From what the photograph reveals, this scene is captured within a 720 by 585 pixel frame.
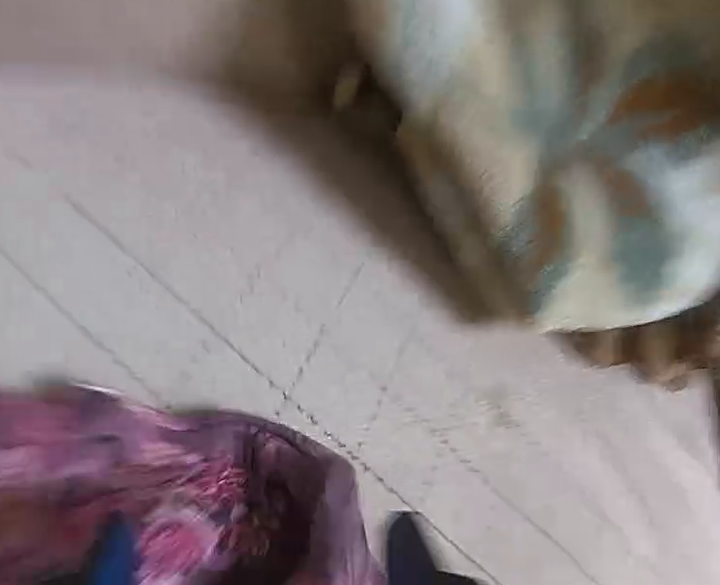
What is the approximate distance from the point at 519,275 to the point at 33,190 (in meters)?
0.229

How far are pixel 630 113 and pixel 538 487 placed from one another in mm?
195

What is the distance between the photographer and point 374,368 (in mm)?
271

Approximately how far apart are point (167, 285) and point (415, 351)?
0.403 ft

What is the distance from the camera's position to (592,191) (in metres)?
0.268

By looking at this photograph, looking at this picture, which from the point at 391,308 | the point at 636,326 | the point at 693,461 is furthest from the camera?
the point at 693,461

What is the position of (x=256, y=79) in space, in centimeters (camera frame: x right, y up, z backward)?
(-5.1, 11.4, -29.5)

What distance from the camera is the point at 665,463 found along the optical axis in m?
0.366

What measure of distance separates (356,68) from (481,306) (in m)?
0.147

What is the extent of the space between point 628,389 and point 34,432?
0.360 metres

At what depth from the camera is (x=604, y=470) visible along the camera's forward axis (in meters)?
0.323

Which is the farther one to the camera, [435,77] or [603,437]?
[603,437]

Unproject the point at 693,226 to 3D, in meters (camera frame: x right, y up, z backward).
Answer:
(0.177, 0.039, -0.276)

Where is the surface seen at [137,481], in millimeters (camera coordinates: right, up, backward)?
(-72, -61, -175)

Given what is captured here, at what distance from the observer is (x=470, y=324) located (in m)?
0.318

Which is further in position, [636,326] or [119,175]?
[636,326]

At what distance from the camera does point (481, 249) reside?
294 mm

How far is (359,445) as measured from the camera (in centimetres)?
24.7

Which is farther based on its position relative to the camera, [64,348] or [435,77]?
[435,77]

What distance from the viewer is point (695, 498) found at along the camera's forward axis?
0.373 metres

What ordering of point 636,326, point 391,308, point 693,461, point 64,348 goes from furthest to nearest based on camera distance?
1. point 693,461
2. point 636,326
3. point 391,308
4. point 64,348

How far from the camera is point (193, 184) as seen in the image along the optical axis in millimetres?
274

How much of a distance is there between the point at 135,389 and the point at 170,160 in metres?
0.122
